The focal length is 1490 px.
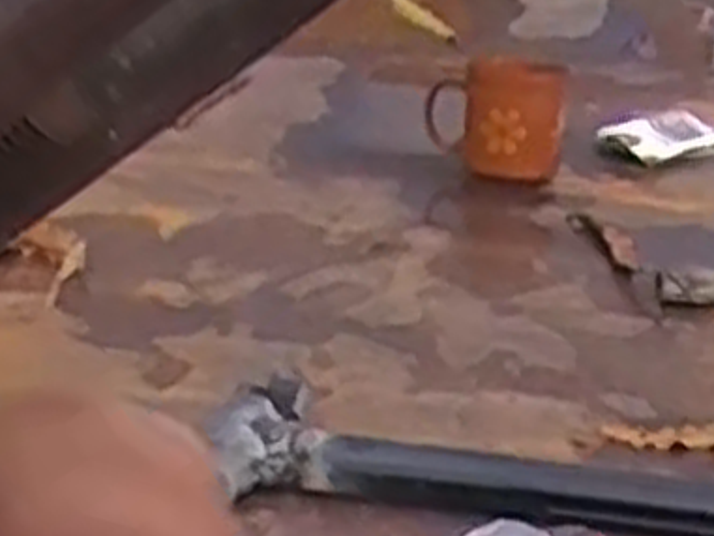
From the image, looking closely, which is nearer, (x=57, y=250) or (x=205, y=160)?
(x=57, y=250)

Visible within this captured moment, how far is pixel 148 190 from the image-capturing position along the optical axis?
1.036 m

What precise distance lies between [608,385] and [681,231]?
217 millimetres

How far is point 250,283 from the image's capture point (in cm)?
91.5

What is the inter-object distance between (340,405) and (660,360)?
7.28 inches

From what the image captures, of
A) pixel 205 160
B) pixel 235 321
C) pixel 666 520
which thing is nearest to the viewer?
pixel 666 520

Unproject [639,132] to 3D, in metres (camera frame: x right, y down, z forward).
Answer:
(0.210, -0.102, 1.101)

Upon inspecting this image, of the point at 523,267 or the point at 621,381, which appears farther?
the point at 523,267

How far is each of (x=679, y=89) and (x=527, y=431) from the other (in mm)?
662

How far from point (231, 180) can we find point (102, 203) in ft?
0.309

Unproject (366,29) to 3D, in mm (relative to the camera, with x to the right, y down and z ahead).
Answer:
(9, -221, 1397)

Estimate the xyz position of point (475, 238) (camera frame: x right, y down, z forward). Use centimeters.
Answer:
(7.7, -1.9, 97.9)

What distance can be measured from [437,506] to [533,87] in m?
0.409

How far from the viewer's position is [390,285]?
0.899 meters

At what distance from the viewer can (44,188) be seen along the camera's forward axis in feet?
1.402

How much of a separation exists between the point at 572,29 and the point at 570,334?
66.5 centimetres

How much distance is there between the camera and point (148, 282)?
921 millimetres

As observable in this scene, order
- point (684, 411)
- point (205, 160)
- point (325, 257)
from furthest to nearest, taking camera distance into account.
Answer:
point (205, 160) → point (325, 257) → point (684, 411)

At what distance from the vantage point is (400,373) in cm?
80.4

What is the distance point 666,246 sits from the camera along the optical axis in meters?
0.946

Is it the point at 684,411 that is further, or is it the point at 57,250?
the point at 57,250

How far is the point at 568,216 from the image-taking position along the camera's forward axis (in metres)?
0.994

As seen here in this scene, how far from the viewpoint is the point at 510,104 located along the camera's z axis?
1018 mm
